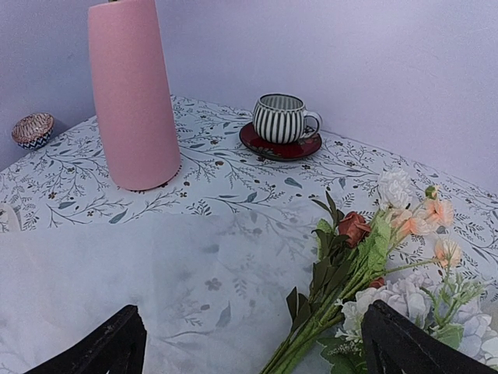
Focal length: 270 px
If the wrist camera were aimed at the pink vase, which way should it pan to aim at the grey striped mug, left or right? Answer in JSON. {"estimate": "right"}
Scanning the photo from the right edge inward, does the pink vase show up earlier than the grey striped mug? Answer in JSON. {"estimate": "no"}
